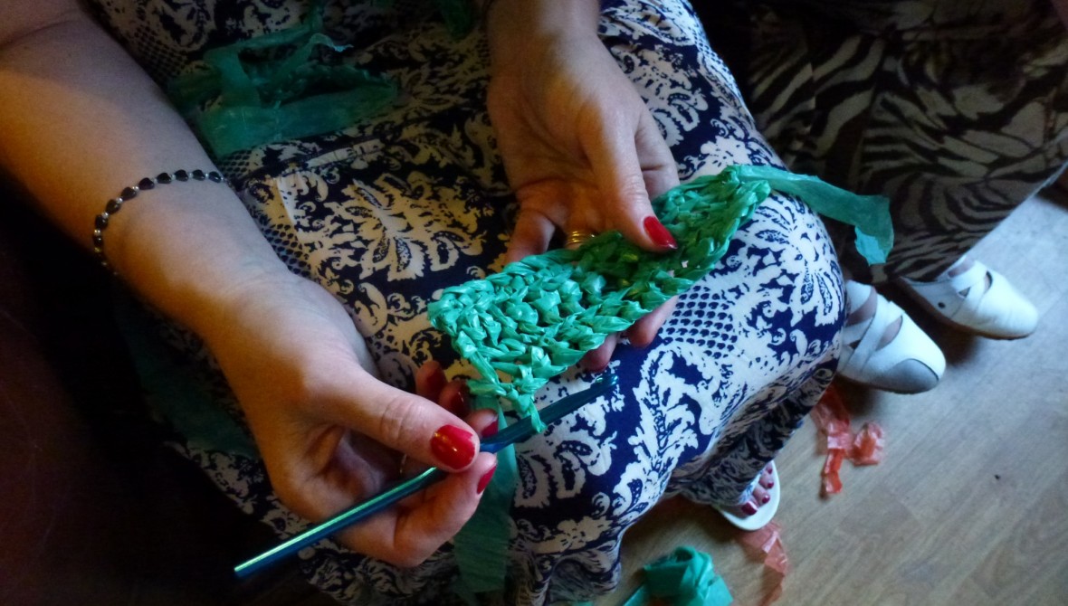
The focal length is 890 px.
The real-world width of the orange plastic scrap at column 843, row 440 is close to 43 mm.
The distance from the camera to the white sandal at column 977, row 302 is 688 mm.
distance from the white sandal at column 977, row 302 to the orange plastic scrap at column 843, row 440 is roughly 152 mm
Straight-line distance, the blue metal crochet hook at column 423, row 478 to the crocheted green swatch at column 617, row 280: 110 mm.
